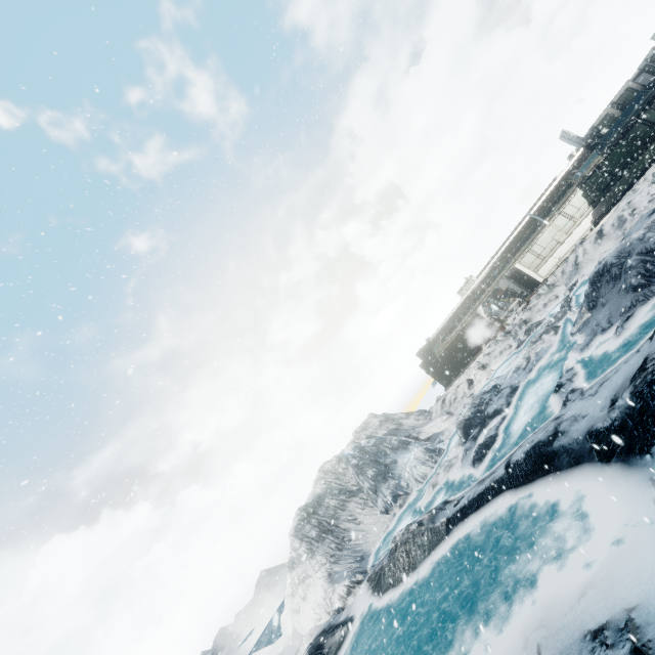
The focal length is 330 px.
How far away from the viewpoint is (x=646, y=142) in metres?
23.7

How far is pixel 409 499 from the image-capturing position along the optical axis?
21.7 metres

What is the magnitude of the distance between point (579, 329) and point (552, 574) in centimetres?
1247

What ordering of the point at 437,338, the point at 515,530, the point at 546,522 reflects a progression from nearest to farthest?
the point at 546,522 → the point at 515,530 → the point at 437,338

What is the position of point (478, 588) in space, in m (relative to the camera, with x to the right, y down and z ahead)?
(4.47, 7.75, 9.70)

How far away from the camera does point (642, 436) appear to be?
7.53 meters

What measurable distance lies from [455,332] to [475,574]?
26.4 meters

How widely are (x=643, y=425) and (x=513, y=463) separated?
194 inches

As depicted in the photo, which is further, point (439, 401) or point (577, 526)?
point (439, 401)

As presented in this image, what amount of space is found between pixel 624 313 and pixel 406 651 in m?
14.6

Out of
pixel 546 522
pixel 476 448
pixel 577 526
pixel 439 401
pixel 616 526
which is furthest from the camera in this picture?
pixel 439 401

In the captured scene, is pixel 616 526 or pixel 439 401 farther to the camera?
pixel 439 401

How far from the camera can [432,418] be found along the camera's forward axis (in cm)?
3222

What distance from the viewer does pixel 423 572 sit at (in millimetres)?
13047

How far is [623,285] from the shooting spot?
13.7 metres

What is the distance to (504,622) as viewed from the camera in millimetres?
7855

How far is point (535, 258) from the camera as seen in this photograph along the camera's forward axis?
2870 cm

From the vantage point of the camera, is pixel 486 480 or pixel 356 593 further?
pixel 356 593

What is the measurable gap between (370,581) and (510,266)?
27244 mm

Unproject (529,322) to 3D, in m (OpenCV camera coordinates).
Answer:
(15.99, -0.36, 25.91)

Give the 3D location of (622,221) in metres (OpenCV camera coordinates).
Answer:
(19.30, -6.92, 21.41)

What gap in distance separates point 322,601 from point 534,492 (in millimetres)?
15527

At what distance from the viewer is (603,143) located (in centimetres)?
2547
